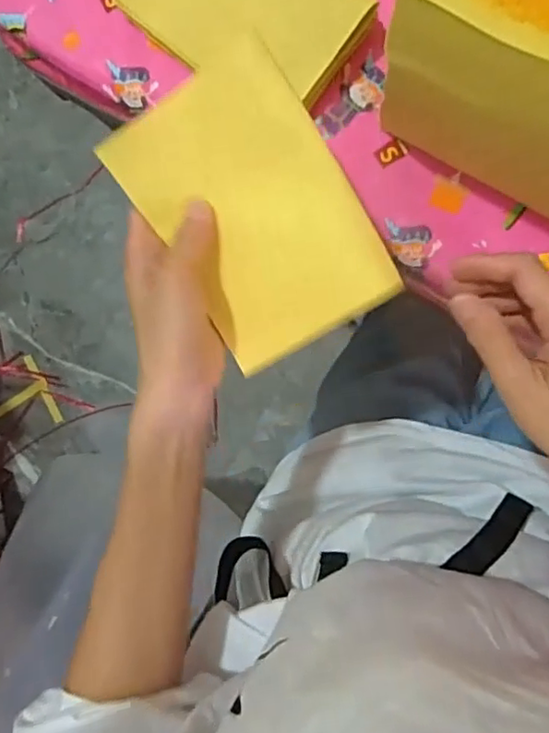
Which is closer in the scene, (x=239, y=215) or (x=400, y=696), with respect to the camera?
(x=400, y=696)

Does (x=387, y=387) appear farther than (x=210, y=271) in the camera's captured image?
Yes

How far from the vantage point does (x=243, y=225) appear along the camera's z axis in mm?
352

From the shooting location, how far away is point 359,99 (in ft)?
1.453

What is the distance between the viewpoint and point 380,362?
2.055ft

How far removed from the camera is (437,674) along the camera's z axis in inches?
10.57

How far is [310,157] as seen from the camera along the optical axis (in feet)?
1.091

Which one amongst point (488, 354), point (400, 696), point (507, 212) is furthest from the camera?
point (507, 212)

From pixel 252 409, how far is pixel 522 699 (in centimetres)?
98.1

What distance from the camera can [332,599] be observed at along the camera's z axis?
1.116 ft

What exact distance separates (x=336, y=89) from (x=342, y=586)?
347 mm

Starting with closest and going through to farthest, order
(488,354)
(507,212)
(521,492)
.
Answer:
1. (488,354)
2. (507,212)
3. (521,492)

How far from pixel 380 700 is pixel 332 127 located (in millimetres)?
368

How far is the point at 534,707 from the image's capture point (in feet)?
0.831

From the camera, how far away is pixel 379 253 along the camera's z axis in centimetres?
33.6

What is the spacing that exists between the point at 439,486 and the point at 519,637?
0.242m

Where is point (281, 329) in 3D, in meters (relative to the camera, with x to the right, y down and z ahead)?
(0.004, -0.022, 0.359)

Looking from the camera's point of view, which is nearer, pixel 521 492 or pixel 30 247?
pixel 521 492

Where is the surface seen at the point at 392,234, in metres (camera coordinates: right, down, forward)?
(0.087, -0.097, 0.441)

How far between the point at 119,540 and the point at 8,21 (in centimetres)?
40.7

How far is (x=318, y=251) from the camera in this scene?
0.345 metres

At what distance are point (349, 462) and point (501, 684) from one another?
32.9cm

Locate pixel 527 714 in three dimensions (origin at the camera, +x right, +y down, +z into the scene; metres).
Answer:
(0.100, 0.138, 0.248)
